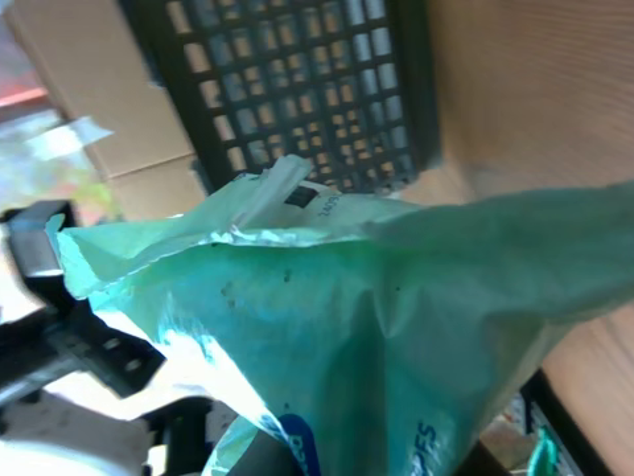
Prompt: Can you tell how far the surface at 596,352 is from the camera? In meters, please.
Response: 0.288 meters.

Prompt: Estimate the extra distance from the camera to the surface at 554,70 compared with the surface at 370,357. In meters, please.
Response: 0.167 meters.

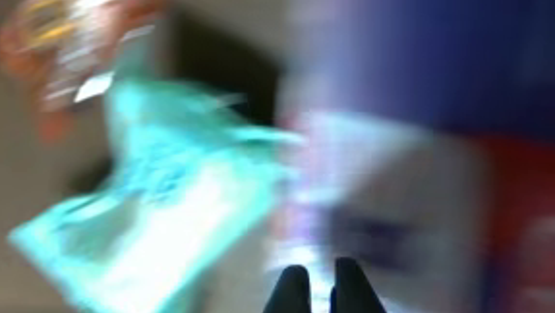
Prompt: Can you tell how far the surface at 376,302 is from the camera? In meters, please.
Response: 0.080 meters.

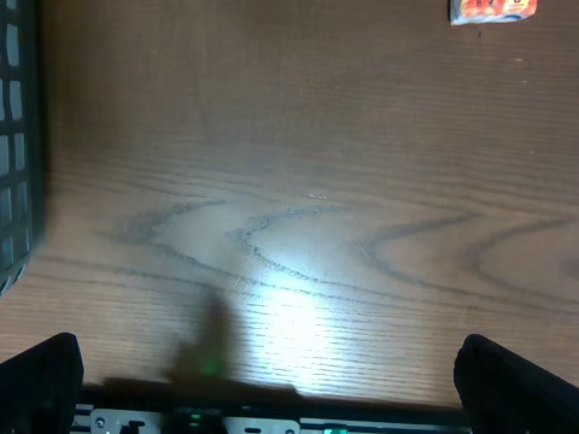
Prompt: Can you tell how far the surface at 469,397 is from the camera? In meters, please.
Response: 0.092 meters.

